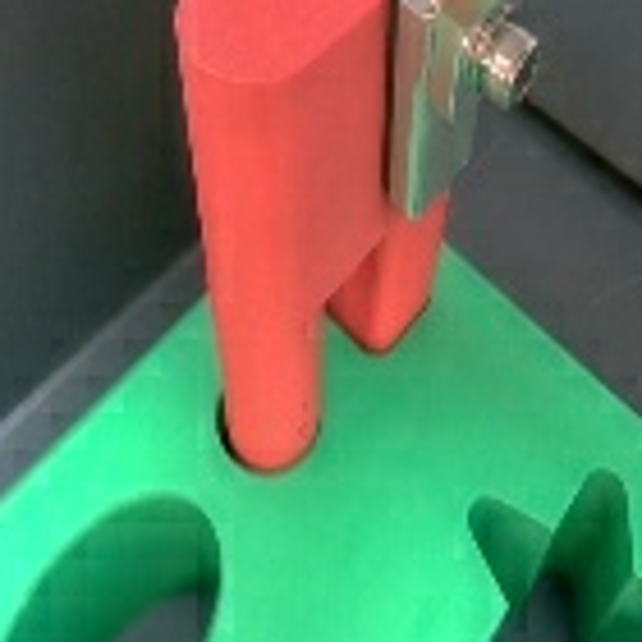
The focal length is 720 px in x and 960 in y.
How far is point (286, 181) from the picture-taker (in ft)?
0.36

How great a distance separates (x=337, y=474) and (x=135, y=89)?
120 mm

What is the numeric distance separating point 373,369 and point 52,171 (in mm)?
112

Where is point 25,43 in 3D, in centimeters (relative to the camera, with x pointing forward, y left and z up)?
(20.2, 8.5, 6.0)

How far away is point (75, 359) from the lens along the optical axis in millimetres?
245

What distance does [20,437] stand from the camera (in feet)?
0.76

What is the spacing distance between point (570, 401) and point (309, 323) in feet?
0.27

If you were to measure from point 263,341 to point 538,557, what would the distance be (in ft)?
0.28

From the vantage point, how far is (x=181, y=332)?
19.1cm

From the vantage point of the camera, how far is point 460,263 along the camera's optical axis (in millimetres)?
202

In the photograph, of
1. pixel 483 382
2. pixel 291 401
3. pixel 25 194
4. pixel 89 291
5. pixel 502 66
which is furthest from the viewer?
pixel 89 291

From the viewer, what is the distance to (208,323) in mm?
192

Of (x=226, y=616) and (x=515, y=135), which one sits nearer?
(x=226, y=616)

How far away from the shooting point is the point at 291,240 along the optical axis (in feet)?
0.39

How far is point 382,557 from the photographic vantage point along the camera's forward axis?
6.51 inches

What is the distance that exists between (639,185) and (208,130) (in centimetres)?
22.2

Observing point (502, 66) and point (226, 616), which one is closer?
point (502, 66)

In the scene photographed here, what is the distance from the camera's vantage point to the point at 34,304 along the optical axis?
231 millimetres

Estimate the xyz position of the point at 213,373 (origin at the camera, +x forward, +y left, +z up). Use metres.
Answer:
(0.186, 0.028, -0.010)

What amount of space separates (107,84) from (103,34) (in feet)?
0.04

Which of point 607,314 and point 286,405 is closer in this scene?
point 286,405

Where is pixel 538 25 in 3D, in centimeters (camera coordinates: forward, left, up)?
(29.1, -9.1, 9.2)

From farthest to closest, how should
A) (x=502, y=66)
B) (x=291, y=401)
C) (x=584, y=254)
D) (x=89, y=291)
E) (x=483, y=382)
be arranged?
(x=584, y=254), (x=89, y=291), (x=483, y=382), (x=291, y=401), (x=502, y=66)
